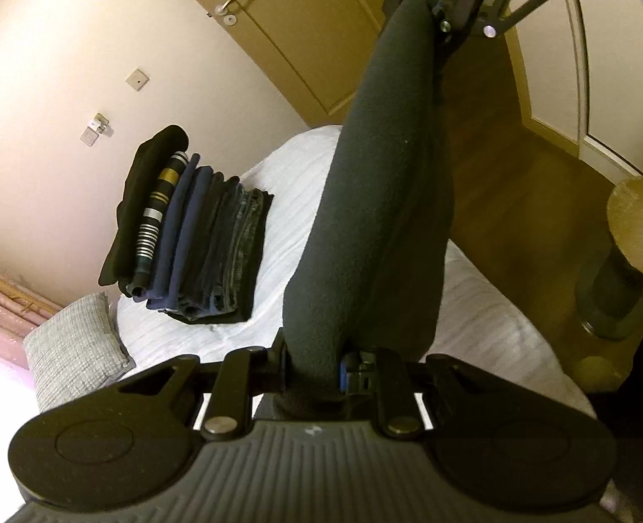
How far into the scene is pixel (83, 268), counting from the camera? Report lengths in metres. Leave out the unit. 1.759
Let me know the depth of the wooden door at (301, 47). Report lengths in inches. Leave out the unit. 51.7
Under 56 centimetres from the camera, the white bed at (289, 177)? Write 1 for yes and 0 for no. 0
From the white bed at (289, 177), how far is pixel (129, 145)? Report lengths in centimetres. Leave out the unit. 124.7
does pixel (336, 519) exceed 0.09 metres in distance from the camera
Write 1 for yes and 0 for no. 0
